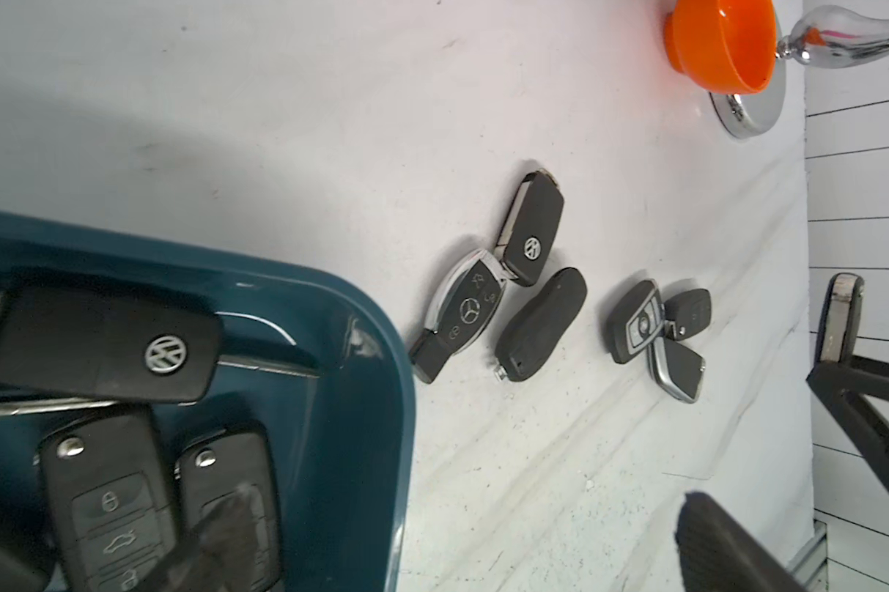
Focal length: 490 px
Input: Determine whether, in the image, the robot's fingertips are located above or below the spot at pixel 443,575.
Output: above
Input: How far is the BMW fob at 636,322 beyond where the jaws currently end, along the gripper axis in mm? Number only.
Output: 229
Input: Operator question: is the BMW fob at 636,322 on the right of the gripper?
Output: yes
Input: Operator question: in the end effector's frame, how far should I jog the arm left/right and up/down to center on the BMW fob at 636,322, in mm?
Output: 129 right; 125 down
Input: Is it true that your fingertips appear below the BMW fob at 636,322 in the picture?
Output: yes
